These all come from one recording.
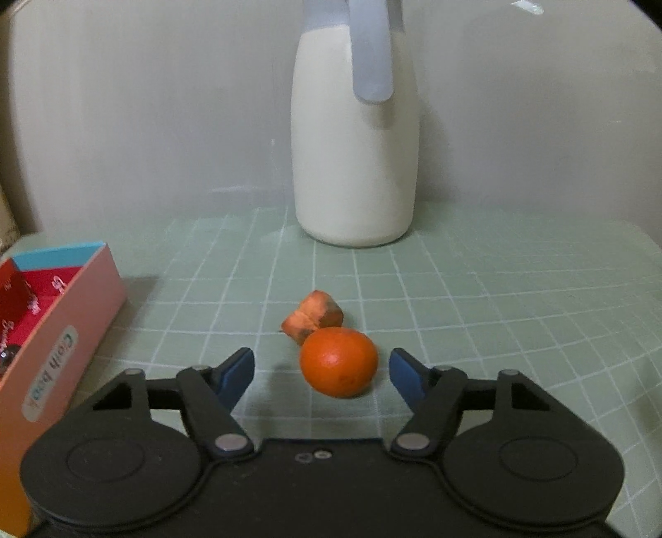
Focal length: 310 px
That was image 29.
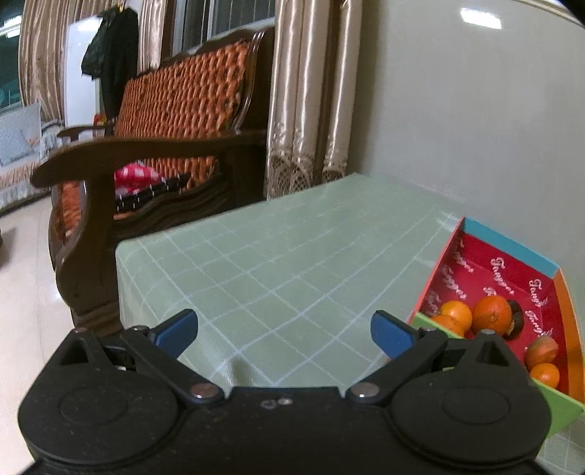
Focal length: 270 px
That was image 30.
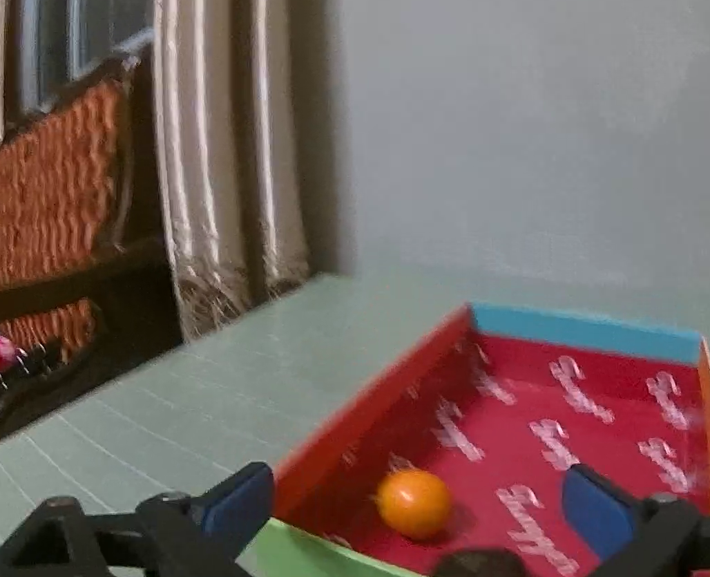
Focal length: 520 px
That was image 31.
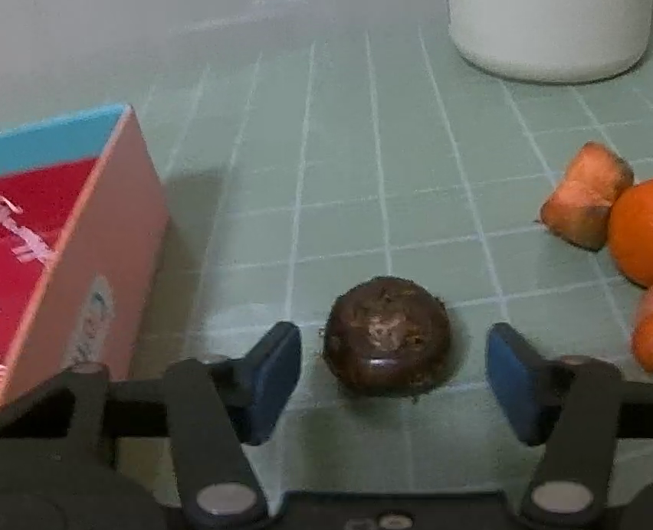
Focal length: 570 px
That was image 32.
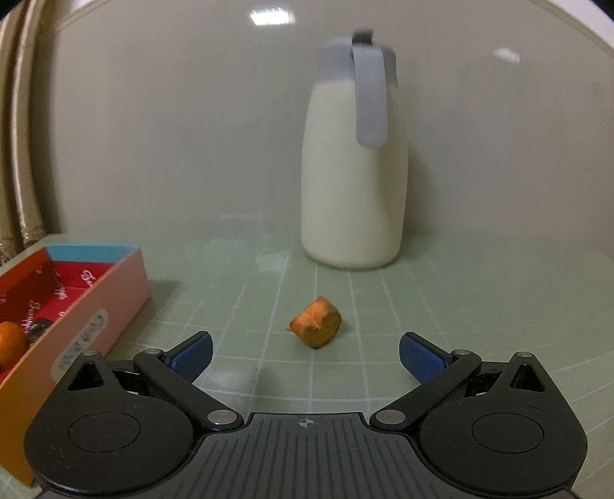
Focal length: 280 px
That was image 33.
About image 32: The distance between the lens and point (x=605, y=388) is 8.6 cm.
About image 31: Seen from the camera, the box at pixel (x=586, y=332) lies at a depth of 31.4 cm.
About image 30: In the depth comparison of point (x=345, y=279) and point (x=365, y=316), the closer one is point (x=365, y=316).
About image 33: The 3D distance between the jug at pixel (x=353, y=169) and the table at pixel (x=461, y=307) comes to 17.4 cm.
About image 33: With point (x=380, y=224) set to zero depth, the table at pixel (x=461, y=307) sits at -4.7 cm.
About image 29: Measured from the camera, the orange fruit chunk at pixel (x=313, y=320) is 17.7 cm away.
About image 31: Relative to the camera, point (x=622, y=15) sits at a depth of 43.2 cm.
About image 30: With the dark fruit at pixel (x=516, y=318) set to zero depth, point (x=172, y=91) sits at 75.3 cm.
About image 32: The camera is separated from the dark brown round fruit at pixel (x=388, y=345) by 15.4 cm.
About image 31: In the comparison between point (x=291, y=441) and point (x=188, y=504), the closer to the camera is point (x=188, y=504).
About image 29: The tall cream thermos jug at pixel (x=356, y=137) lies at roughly 23.5 cm from the camera.
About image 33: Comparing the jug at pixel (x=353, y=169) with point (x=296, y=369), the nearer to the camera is point (x=296, y=369).
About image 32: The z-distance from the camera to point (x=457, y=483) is 14.2 cm.
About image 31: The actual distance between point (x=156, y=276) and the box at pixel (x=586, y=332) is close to 61.8 cm.
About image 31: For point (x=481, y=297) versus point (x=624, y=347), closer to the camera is point (x=624, y=347).
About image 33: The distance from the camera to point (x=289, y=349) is 20.8 cm.
